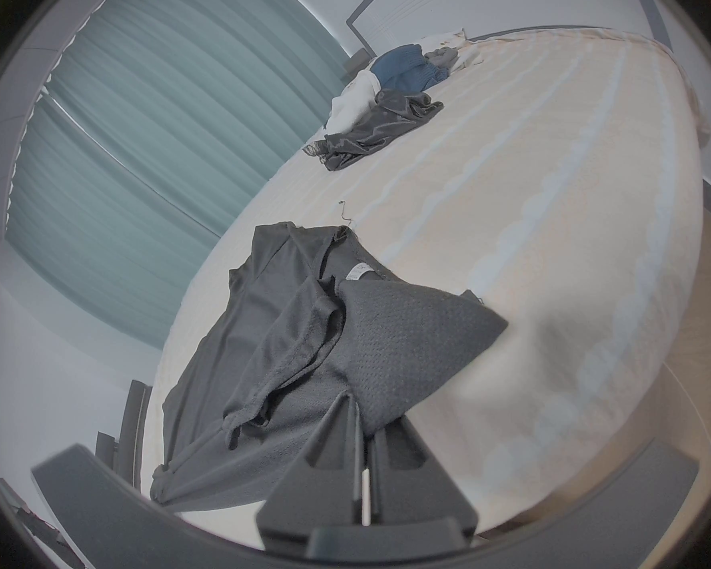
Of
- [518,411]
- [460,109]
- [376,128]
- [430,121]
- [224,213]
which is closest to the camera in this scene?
[518,411]

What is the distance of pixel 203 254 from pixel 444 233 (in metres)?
1.90

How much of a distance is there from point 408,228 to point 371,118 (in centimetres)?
26.1

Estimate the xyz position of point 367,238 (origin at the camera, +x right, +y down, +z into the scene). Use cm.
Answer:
(1.1, -4.4, 19.6)

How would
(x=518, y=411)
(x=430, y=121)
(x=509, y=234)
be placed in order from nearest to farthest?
(x=518, y=411) < (x=509, y=234) < (x=430, y=121)

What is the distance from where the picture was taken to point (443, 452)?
7.5cm

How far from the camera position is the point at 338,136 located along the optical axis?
1.064 ft

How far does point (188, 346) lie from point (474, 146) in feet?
2.45

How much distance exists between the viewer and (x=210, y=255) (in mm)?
1139

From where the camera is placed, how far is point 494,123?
0.17 m

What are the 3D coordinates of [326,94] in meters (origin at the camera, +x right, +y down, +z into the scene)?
(-0.219, -1.386, 1.172)

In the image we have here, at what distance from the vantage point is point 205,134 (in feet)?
3.40

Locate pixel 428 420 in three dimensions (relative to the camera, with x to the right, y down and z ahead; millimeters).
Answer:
(36, 68, 89)

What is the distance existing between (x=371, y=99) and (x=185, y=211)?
1.64 meters

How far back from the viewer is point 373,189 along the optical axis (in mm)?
242

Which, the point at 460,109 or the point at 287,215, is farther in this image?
the point at 287,215

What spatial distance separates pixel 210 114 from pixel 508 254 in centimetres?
179.3

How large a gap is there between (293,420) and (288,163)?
110.9cm

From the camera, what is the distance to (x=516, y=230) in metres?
0.10

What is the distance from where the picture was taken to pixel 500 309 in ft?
0.30

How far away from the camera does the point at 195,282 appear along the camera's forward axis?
1021 millimetres

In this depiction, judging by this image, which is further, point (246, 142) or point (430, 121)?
point (246, 142)

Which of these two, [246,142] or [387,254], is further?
[246,142]
